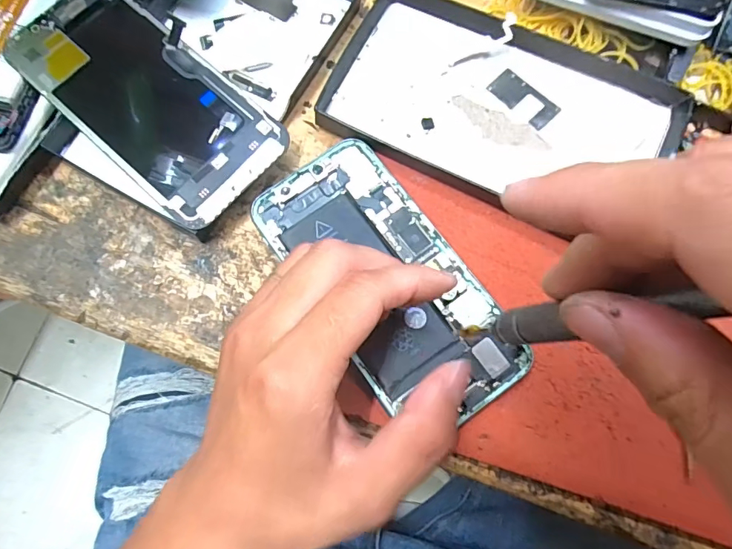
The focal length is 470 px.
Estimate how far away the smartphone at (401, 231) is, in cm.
24.0
